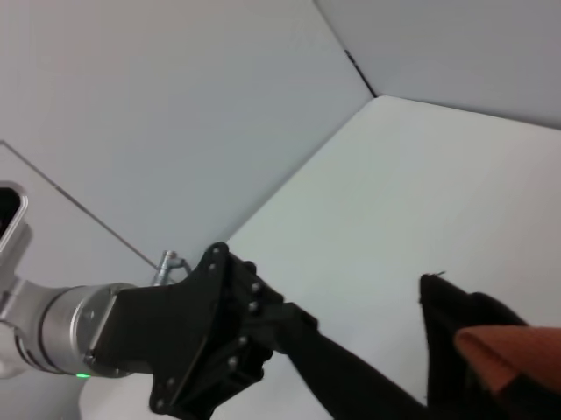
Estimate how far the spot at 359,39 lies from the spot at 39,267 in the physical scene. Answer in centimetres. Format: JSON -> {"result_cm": 50.1}
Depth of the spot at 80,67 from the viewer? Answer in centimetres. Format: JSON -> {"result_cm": 61.5}
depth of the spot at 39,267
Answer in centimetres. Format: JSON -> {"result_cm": 66.9}
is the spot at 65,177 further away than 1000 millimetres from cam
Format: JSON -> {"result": false}
